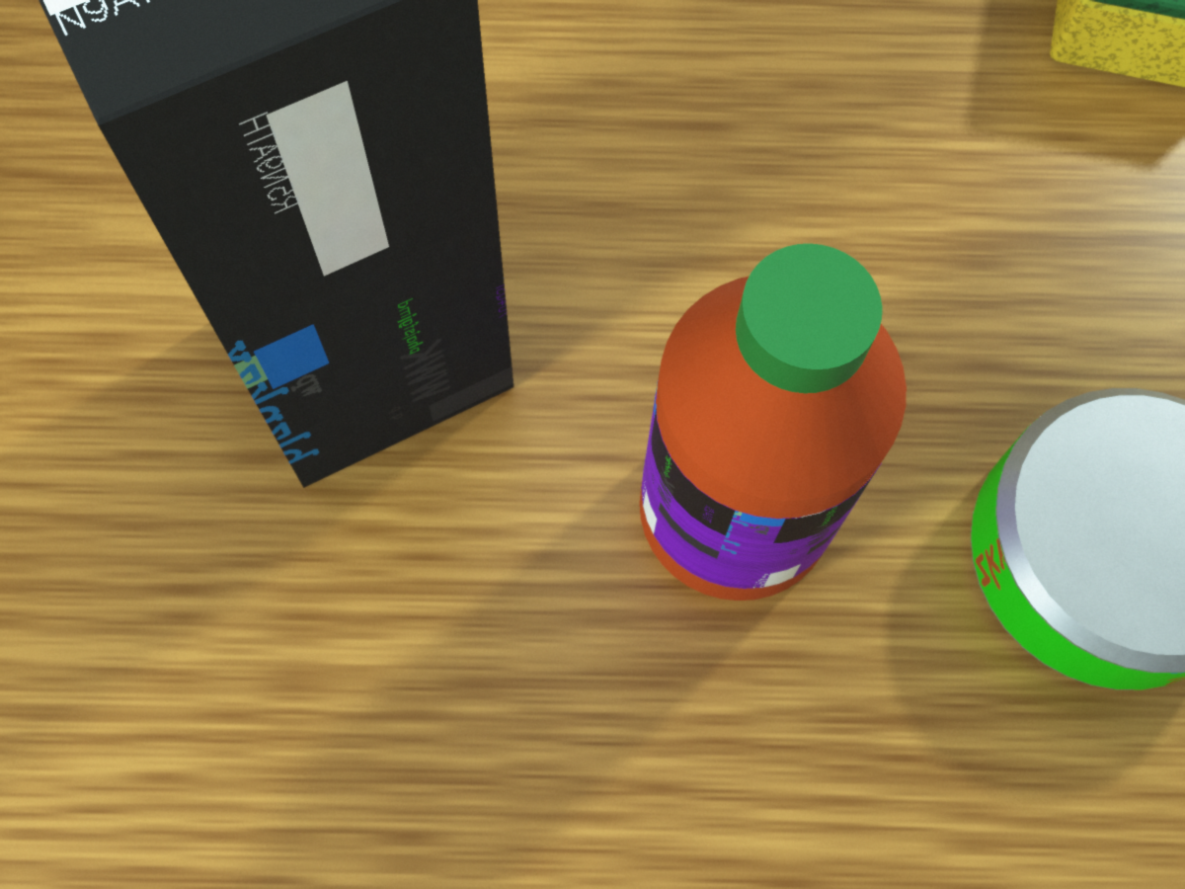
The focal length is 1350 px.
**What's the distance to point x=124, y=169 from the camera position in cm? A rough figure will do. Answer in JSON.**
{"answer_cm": 25}

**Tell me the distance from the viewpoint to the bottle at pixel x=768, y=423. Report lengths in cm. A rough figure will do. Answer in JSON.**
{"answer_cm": 31}

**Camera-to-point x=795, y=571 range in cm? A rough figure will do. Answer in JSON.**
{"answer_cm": 39}

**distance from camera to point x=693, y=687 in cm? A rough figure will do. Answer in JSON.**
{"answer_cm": 40}

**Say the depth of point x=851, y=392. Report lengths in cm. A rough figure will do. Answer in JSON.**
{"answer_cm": 30}

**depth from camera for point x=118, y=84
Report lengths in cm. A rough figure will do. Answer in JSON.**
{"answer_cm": 24}

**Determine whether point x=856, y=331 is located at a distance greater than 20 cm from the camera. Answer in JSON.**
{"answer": true}

